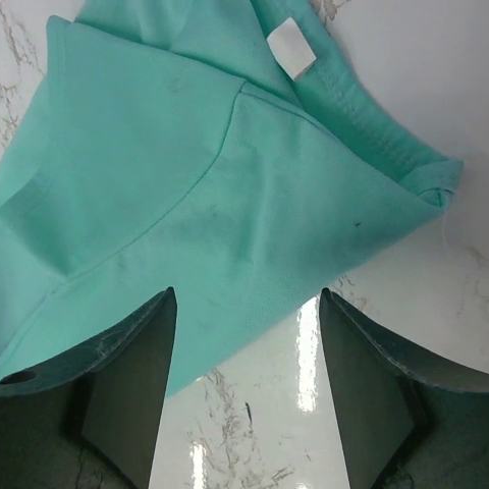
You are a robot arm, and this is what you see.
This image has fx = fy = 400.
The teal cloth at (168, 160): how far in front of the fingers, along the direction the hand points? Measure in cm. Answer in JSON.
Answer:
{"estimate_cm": 9.8}
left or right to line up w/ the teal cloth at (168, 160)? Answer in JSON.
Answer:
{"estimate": "left"}
